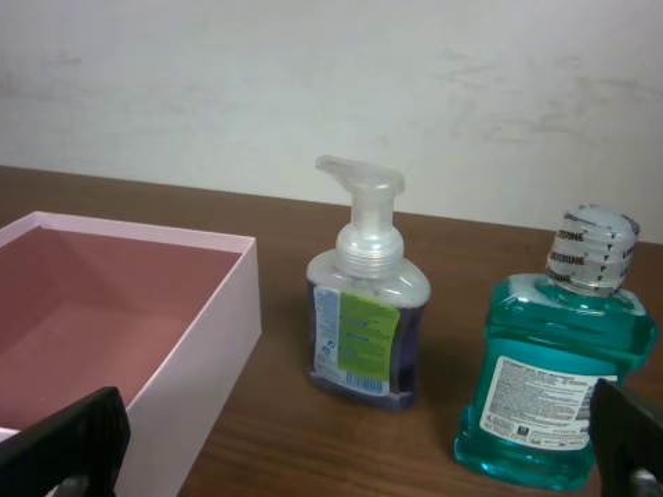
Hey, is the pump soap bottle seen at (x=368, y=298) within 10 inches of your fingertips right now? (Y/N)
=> Y
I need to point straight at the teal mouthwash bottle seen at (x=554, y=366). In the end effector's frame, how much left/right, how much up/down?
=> right 4.0 inches; down 2.8 inches
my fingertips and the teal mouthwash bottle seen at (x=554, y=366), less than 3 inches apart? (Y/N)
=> N
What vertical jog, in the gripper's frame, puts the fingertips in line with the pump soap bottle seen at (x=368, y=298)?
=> down 2.7 inches
